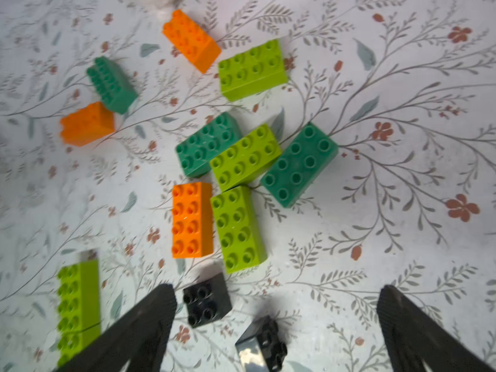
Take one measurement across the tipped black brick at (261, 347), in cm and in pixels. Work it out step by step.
True size ≈ 3.7 cm
Edges: (239, 357), (282, 339)
Size in pixels = √((282 - 239)² + (357 - 339)²) = 47 px
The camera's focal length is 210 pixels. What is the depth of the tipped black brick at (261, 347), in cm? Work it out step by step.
Depth = focal length · true size / size in pixels = 210 · 3.7 / 47 = 16.5 cm
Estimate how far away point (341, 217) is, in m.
0.18
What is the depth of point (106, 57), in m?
0.27
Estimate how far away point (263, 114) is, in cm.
21.3
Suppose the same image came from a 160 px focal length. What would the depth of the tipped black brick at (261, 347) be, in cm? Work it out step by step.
Depth = focal length · true size / size in pixels = 160 · 3.7 / 47 = 12.6 cm
